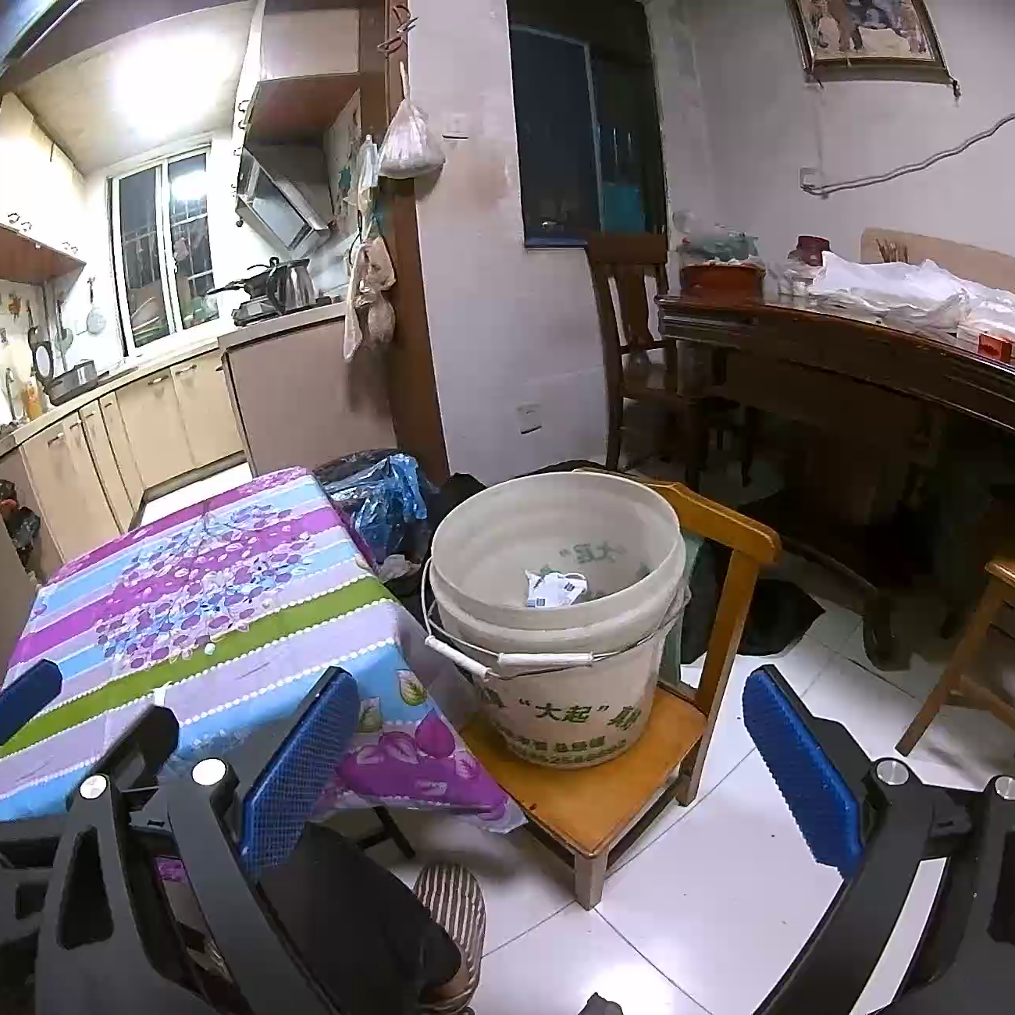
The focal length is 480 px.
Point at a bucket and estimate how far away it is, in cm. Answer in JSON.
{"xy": [554, 717], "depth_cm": 44.9}
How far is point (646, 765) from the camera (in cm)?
51.3
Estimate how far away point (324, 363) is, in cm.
135.4
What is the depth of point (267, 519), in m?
0.59
